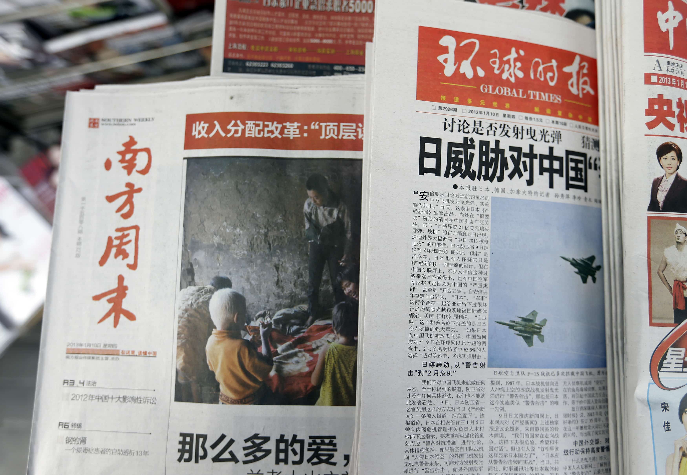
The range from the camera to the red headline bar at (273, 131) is 17.1 inches.
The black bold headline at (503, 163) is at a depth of 16.1 inches.
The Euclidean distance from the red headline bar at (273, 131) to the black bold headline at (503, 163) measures 7.6 inches.
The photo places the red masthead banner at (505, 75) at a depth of 16.3 inches.
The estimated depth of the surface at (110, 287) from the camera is 16.8 inches.
